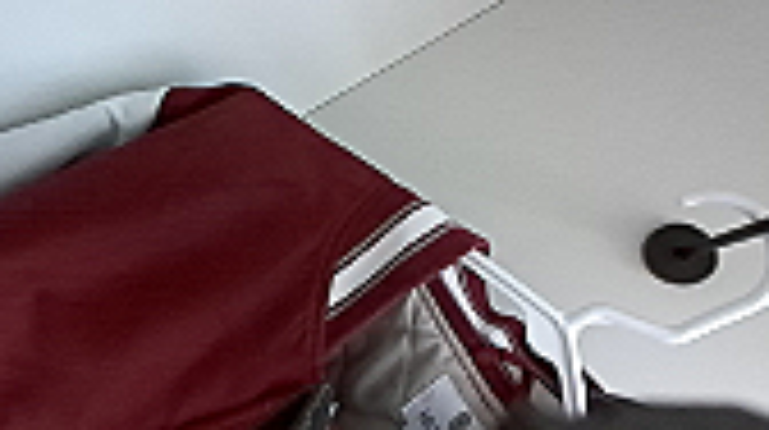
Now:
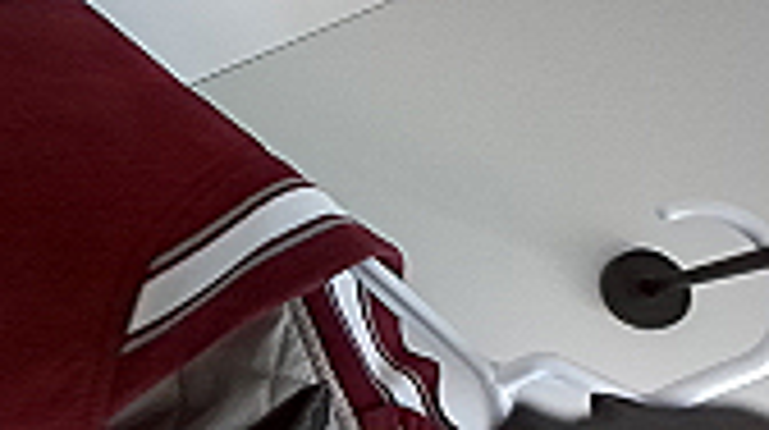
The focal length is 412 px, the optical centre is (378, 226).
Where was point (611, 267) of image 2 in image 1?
[651, 239]
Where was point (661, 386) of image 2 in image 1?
[694, 327]
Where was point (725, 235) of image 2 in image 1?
[749, 205]
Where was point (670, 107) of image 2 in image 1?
[700, 99]
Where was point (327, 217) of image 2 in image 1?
[442, 226]
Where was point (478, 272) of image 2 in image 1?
[542, 249]
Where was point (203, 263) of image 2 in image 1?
[368, 261]
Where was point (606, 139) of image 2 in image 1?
[643, 132]
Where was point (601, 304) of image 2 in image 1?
[643, 266]
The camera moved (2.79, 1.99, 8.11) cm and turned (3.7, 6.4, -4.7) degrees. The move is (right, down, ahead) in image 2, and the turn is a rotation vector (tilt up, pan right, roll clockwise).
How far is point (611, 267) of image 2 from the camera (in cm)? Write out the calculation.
Match in image 1: (651, 239)
Lens distortion: small
Without the rotation = (651, 239) rotated by (-3.7, -6.4, 4.7) degrees = (588, 283)
Parallax in x = 588 - 611 = -23 px
Pixels from centre = 588 - 378 = 210 px
Depth = (focal length * move right - pixels from centre * move ahead) / parallax = (412 * 2.79 - 210 * 8.11) / (-23) = (1149.48 - 1703.1) / (-23) = -553.62 / (-23) = 24.1 cm
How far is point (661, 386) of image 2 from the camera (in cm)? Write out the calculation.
Match in image 1: (694, 327)
Lens distortion: small
Without the rotation = (694, 327) rotated by (-3.7, -6.4, 4.7) degrees = (622, 370)
Parallax in x = 622 - 661 = -39 px
Pixels from centre = 622 - 378 = 244 px
Depth = (focal length * move right - pixels from centre * move ahead) / parallax = (412 * 2.79 - 244 * 8.11) / (-39) = (1149.48 - 1978.84) / (-39) = -829.36 / (-39) = 21.3 cm
